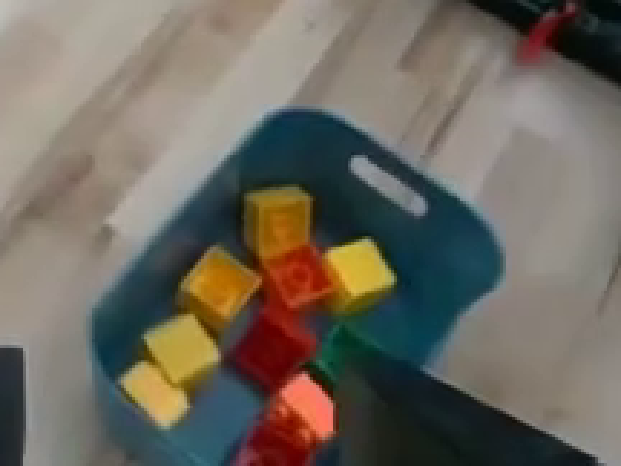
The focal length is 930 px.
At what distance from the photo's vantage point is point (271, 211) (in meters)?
0.527

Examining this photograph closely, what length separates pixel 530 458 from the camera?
81 mm

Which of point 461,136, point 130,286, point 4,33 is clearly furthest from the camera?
point 461,136

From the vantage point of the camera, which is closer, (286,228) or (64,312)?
(64,312)

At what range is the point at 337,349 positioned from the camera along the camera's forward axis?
51.5 cm

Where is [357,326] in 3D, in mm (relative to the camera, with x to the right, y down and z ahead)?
(23, 52, 534)

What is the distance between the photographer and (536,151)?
2.176 feet

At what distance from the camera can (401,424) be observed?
0.091 metres

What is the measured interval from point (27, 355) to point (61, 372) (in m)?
0.020

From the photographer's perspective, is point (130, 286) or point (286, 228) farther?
point (286, 228)

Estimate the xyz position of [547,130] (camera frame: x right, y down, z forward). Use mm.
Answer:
(153, -69, 676)

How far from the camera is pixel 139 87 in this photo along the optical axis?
22.94 inches

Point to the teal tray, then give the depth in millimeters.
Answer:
[297,314], 516 millimeters

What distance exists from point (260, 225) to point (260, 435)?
0.390ft

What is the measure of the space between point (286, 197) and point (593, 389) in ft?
0.683

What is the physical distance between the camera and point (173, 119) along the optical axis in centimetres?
57.8

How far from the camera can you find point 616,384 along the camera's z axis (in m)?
0.586

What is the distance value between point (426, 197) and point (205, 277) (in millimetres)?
124
